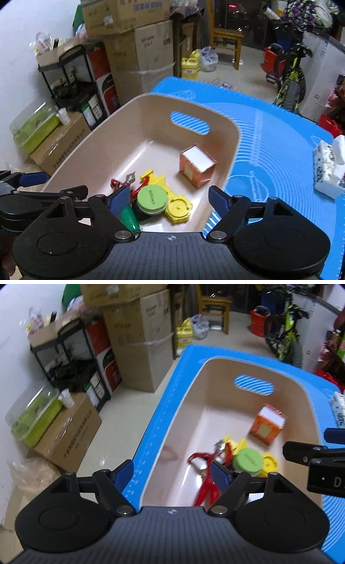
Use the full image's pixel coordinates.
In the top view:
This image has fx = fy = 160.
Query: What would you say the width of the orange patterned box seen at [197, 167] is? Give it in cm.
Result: About 7.3 cm.
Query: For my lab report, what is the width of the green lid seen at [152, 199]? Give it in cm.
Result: That'd be about 4.7 cm.
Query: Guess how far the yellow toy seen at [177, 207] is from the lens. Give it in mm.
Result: 249 mm or so.
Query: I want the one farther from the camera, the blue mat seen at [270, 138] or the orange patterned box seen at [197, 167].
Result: The blue mat is deeper.
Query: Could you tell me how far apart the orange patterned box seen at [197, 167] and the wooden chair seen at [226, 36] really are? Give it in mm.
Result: Straight line: 1760 mm.
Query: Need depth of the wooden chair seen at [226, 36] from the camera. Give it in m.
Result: I'd estimate 1.338 m.
